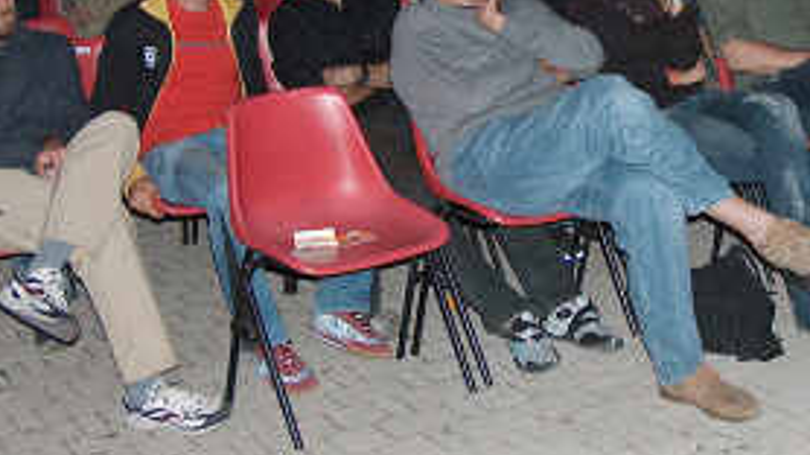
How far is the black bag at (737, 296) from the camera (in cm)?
406.6
